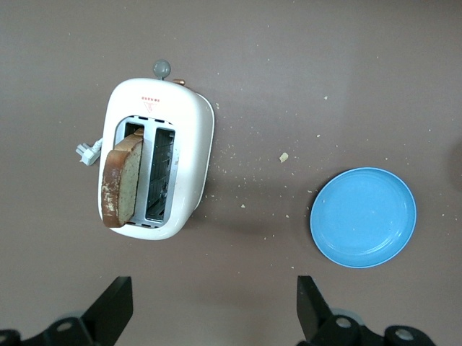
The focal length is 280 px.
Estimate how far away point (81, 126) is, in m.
0.52
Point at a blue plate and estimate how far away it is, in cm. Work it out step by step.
Pixel: (364, 210)
Edge pixels: (325, 255), (400, 180)
Apparent span = √((400 - 325)² + (255 - 180)²) = 106 px
Actual span ≈ 19.8 cm
Depth = focal length · actual span / apparent span = 280 · 19.8 / 106 = 52.3 cm
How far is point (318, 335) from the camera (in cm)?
9.8
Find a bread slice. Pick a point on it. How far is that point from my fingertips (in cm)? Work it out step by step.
Where the fingertips would meet: pixel (215, 281), depth ≈ 16.4 cm
Bread slice: pixel (120, 172), depth ≈ 30.7 cm
Forward = object depth - fingertip depth = 30.7 - 16.4 = 14.3 cm
Right of the fingertips ≈ -11.4 cm
Down from the fingertips ≈ -6.6 cm
Distance = √(forward² + right² + down²) = √(14.3² + (-11.4)² + (-6.6)²) = 19.4 cm
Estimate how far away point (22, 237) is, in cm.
56.9
